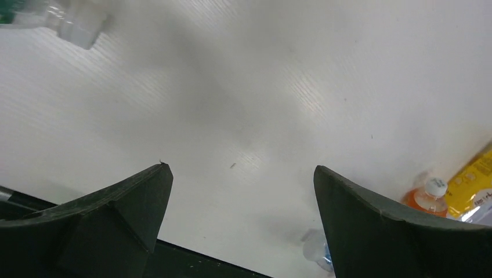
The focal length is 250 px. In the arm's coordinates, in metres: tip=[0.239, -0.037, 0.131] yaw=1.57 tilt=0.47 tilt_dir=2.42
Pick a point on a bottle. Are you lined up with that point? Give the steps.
Bottle: at (74, 17)
Going straight down, the gripper lands at: (205, 95)
Gap right in the image ≈ -0.089 m
Gap up in the image ≈ 0.076 m
Image right, in the arm's axes = (cos(yaw), sin(yaw)) = (cos(1.57), sin(1.57)) = (0.001, 1.000)
Image up, in the arm's axes = (-sin(yaw), cos(yaw)) = (-1.000, 0.001)
Move = gap right × image right + gap up × image up = -0.089 × (0.001, 1.000) + 0.076 × (-1.000, 0.001) = (-0.076, -0.089) m
Goal = tip + move = (0.239, -0.037) + (-0.076, -0.089) = (0.163, -0.126) m
Length of the move = √((-0.076)² + (-0.089)²) = 0.117 m
Lined up (within 0.02 m)? 0.117 ≥ 0.02, so no
